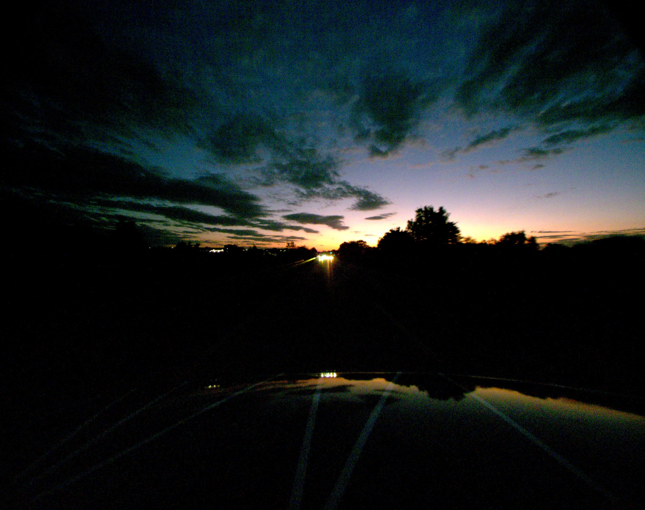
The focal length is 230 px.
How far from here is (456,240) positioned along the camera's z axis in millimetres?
38684

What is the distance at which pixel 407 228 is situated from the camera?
51.9 meters

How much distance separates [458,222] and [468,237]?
36.1 feet

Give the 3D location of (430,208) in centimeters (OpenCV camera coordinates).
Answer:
(2068, -953, 4389)

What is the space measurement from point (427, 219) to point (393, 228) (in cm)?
2281

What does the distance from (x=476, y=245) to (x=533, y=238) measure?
6541cm

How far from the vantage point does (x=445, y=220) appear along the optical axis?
4051 cm

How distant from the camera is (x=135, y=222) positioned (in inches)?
1816

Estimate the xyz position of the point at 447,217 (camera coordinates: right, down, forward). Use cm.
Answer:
(2192, -710, 4015)

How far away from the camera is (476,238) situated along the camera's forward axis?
32976mm

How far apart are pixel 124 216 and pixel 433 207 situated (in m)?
62.1

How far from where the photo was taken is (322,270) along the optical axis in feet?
80.1

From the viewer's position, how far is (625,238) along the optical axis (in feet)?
84.1

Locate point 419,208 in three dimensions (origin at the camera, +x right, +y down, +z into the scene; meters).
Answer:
(19.03, -9.70, 45.24)

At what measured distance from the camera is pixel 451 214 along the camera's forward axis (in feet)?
136

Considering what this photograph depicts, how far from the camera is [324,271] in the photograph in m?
22.2

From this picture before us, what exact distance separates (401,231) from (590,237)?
34049 mm
